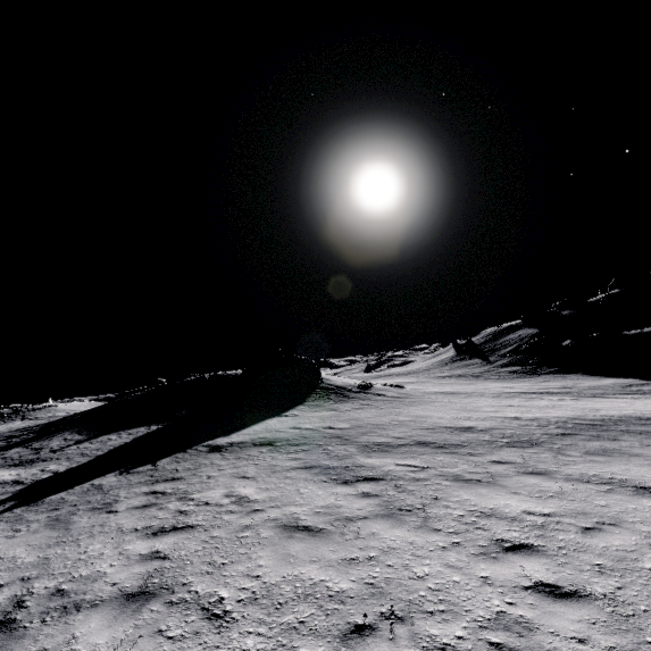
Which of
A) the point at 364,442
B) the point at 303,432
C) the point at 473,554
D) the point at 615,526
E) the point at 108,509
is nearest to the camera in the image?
the point at 473,554

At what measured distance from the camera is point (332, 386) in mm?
29648

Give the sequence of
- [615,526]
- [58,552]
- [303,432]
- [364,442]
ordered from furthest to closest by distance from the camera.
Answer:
[303,432] > [364,442] > [58,552] > [615,526]

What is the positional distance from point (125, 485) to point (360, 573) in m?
8.76

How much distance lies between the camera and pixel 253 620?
4238mm

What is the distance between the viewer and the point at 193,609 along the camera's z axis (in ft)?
15.0

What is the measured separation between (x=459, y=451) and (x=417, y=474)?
8.81 ft

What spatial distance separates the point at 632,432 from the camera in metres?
12.5

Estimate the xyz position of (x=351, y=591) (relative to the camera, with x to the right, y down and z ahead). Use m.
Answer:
(0.33, 3.30, 4.57)

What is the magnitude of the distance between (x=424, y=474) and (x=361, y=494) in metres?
1.93

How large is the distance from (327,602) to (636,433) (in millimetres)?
13143

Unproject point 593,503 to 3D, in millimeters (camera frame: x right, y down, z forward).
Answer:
(4870, 3270, 6643)

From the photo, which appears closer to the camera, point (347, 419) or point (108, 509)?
point (108, 509)

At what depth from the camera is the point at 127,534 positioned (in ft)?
23.5

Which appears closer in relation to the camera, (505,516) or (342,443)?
(505,516)

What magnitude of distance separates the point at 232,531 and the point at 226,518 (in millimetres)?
682

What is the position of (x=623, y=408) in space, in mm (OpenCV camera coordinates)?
(15230, 4338, 18570)

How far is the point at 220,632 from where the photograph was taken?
412cm

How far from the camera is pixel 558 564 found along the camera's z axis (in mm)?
4799

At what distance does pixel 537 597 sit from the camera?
419 cm

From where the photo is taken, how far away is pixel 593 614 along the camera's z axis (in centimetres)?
386

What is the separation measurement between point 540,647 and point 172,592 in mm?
4394
